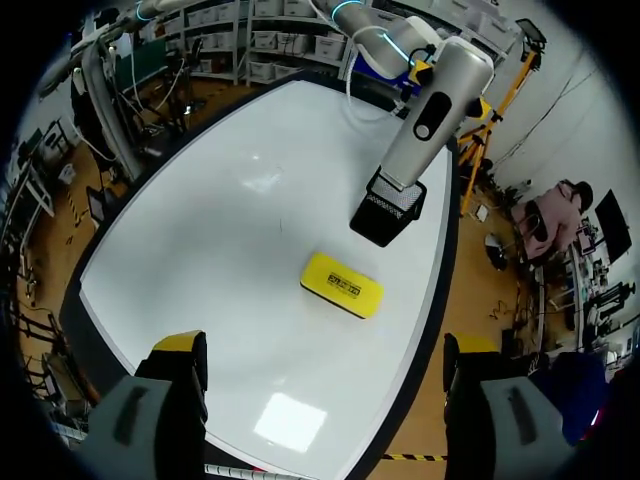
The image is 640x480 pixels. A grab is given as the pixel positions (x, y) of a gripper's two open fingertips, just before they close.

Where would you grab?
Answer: [[326, 314], [354, 265]]

